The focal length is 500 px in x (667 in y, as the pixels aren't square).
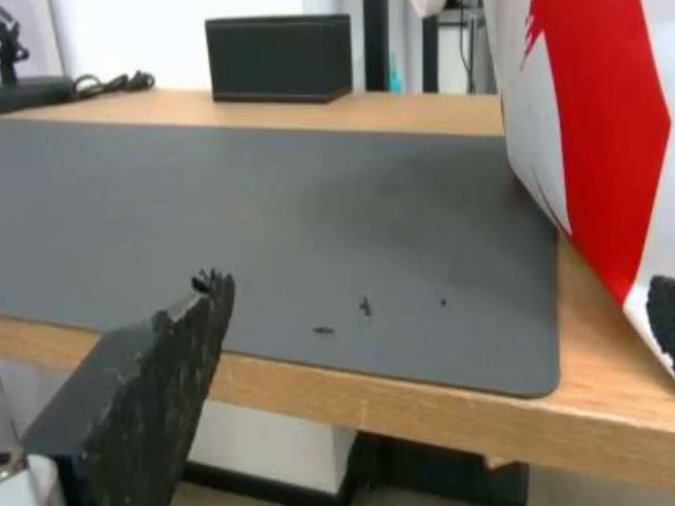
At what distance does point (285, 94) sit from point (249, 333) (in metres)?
0.595

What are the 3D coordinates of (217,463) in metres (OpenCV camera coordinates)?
(-0.303, 0.405, 1.305)

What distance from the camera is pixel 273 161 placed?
20.62 inches

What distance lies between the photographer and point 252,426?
1233 mm

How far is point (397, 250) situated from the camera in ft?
1.065

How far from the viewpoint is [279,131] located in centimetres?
63.6

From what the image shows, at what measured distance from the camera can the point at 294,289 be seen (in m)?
0.295

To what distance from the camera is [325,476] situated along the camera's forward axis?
1.186m

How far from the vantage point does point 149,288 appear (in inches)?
12.32

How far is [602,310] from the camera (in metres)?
0.247

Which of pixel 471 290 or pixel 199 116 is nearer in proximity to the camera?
pixel 471 290

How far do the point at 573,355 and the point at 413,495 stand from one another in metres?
1.077

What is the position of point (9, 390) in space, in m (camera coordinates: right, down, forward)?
(-0.732, 0.235, 1.214)

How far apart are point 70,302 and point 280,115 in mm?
461

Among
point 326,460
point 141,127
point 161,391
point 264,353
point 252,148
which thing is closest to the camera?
point 161,391

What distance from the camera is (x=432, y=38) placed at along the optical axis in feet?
5.003

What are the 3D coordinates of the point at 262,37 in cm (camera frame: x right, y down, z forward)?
(-11.1, -24.5, 80.1)

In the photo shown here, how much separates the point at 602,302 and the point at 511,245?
0.073 metres

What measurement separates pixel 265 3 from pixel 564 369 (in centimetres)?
83.7

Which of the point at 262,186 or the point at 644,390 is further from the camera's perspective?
the point at 262,186

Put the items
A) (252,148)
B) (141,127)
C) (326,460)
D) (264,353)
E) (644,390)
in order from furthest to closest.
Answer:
(326,460) > (141,127) > (252,148) > (264,353) > (644,390)

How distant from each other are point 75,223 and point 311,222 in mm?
187

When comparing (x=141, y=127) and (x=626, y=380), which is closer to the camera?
(x=626, y=380)
